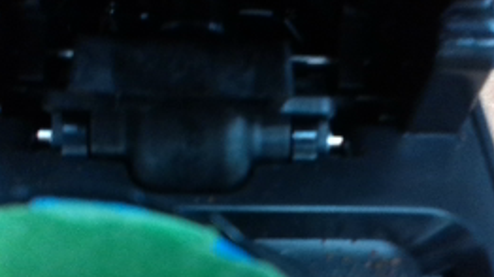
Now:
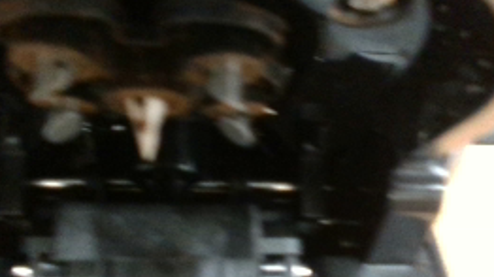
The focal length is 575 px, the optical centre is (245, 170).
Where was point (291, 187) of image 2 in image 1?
[324, 54]
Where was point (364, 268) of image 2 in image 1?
[404, 136]
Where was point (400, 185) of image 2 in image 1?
[450, 37]
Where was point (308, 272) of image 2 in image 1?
[341, 140]
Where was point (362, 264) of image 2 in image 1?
[402, 133]
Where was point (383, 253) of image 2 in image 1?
[426, 119]
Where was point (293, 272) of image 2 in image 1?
[325, 139]
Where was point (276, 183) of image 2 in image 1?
[308, 50]
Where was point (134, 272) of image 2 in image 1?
[158, 129]
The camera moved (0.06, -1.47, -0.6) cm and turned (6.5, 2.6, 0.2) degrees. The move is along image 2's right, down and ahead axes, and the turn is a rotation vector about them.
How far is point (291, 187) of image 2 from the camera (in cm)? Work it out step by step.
Match in image 1: (324, 54)
Lens distortion: small
Corrected for the turn = (324, 54) rotated by (-6.5, -2.6, -0.2) degrees = (296, 121)
Parallax in y = 121 - 187 = -66 px
Pixels from centre = 121 - 170 = -49 px
Depth = (focal length * move down - pixels from centre * move ahead) / parallax = (575 * (-1.47) - (-49) * (-0.6)) / (-66) = (-845.25 - 29.4) / (-66) = -874.65 / (-66) = 13.3 cm
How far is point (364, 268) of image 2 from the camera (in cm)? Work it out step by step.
Match in image 1: (404, 136)
Lens distortion: small
Corrected for the turn = (404, 136) rotated by (-6.5, -2.6, -0.2) degrees = (376, 201)
Parallax in y = 201 - 268 = -67 px
Pixels from centre = 201 - 170 = 31 px
Depth = (focal length * move down - pixels from centre * move ahead) / parallax = (575 * (-1.47) - 31 * (-0.6)) / (-67) = (-845.25 - (-18.6)) / (-67) = -826.65 / (-67) = 12.3 cm
